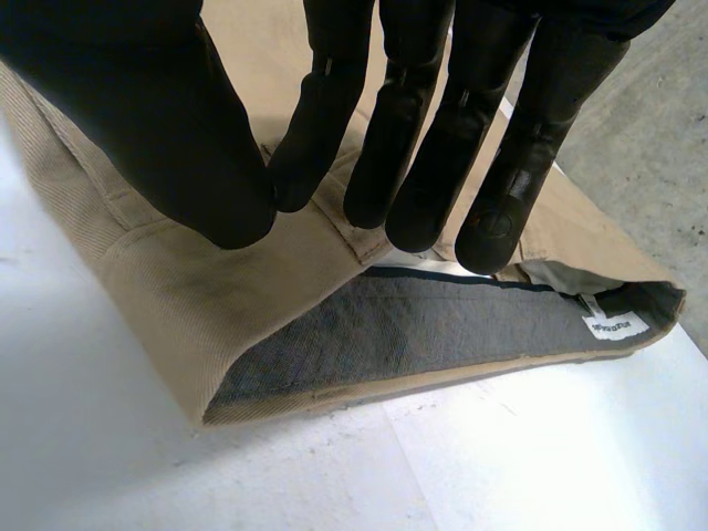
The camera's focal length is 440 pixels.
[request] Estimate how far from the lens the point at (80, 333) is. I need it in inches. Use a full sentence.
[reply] The estimated depth of the point at (80, 333) from the camera is 3.8 inches.
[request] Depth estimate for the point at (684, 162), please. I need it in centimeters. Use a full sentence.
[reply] Measured from the camera, the point at (684, 162) is 52.0 centimeters away.
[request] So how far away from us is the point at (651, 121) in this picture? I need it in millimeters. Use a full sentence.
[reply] Along the camera's viewing axis, the point at (651, 121) is 542 millimeters out.
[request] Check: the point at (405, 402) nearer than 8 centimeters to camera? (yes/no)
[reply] No.
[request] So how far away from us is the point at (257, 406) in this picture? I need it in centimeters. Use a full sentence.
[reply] Seen from the camera, the point at (257, 406) lies at a depth of 11.2 centimeters.
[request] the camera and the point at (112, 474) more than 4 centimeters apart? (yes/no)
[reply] Yes.
